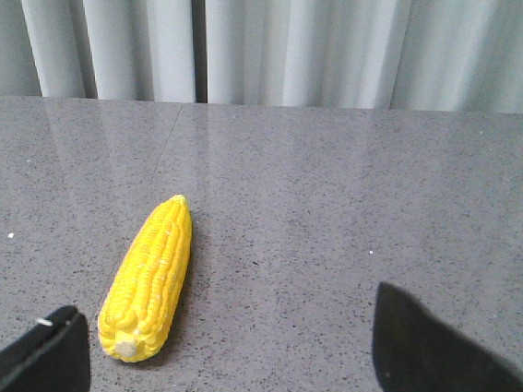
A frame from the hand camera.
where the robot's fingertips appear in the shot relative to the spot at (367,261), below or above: Below
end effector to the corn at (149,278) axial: 18.1 centimetres
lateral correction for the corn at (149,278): Left
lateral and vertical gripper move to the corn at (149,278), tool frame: Left: 5.6 centimetres / down: 8.4 centimetres
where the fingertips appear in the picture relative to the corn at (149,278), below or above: Below
